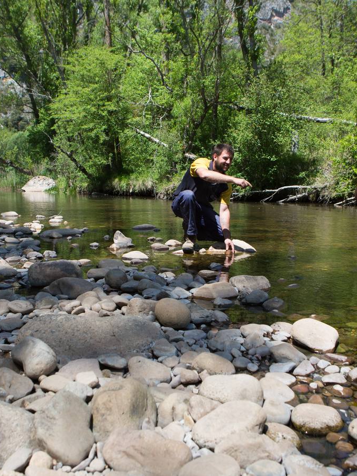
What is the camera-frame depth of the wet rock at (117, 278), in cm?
440.2
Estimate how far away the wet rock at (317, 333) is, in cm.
289.5
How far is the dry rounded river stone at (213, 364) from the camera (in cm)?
258.4
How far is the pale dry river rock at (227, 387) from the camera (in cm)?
222.9
